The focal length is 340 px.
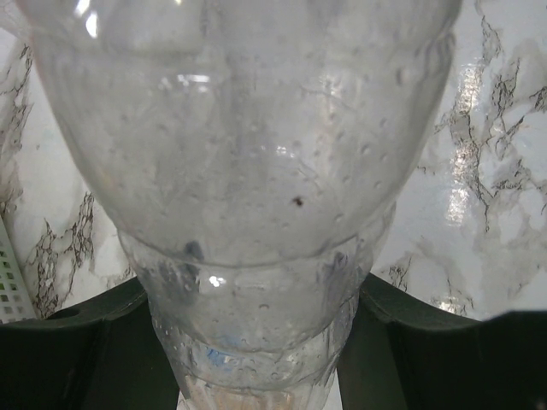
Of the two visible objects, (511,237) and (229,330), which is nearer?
(229,330)

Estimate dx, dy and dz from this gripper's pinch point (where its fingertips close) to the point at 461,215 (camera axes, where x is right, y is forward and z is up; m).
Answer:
(0.135, 0.081, 0.014)

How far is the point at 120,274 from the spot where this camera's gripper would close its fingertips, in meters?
0.185

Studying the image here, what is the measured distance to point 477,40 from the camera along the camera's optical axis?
0.244 meters

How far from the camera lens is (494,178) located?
22.9 centimetres

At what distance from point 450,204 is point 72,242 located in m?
0.312

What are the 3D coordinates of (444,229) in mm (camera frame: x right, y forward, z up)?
(117, 231, -14)

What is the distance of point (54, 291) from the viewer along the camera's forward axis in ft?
0.959

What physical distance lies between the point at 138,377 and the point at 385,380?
58 mm

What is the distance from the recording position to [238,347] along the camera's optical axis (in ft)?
0.207

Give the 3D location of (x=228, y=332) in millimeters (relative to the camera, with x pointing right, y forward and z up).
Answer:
(-9, 63, -23)

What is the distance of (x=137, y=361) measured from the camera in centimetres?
8.1

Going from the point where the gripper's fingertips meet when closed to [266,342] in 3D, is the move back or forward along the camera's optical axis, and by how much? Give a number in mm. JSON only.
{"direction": "back", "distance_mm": 86}

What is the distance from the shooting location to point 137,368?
8.1 centimetres

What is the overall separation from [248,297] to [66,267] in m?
0.295

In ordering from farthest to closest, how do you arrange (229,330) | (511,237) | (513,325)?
(511,237) → (229,330) → (513,325)

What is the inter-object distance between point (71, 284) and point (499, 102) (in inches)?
14.56

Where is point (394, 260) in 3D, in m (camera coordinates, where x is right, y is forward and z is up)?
(0.083, 0.235, -0.037)

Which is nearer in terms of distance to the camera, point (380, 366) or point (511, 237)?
point (380, 366)

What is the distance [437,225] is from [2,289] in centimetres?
33.5

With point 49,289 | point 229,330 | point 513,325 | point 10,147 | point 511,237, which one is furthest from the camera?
point 10,147

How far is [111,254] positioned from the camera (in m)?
0.285

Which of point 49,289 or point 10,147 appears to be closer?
point 49,289

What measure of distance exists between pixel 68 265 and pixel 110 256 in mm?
44

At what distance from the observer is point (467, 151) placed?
0.235m

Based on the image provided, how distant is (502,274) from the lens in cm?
21.9

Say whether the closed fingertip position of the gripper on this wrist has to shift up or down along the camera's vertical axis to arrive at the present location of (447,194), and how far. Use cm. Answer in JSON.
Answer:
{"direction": "up", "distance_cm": 2.9}
